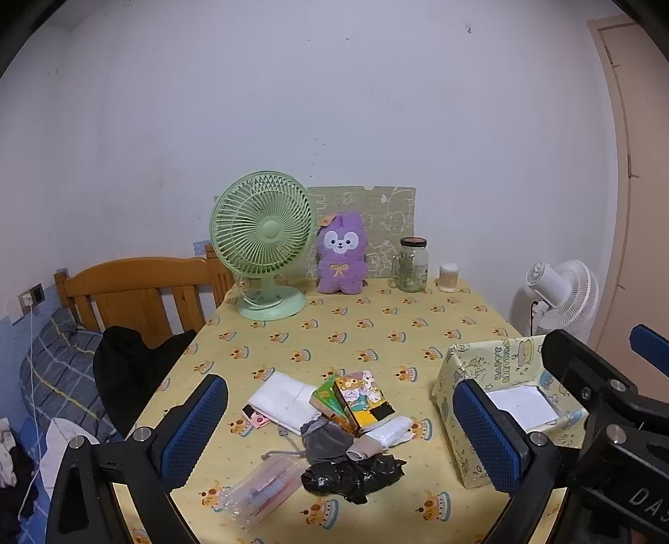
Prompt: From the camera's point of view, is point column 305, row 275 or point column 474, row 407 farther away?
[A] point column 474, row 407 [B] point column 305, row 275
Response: [B]

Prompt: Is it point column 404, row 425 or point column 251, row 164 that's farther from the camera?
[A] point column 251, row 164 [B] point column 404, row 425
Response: [A]

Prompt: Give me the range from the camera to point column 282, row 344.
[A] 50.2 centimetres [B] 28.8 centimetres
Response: [A]

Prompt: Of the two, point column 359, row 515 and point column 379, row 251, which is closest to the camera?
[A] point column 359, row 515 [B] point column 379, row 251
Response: [A]

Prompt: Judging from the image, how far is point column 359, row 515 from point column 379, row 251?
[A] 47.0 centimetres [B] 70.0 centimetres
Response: [B]

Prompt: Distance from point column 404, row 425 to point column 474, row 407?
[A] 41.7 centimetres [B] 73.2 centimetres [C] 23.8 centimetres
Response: [C]

